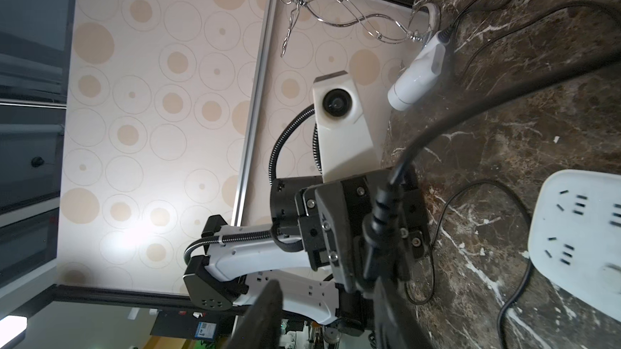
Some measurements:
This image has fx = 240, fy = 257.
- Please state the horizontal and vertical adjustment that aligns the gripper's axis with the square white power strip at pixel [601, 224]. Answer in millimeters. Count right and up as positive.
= [+214, -43]
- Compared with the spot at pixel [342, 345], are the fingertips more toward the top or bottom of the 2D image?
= top
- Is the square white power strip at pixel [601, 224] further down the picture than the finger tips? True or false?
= false
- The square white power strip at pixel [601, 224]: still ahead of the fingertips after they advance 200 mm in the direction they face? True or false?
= false
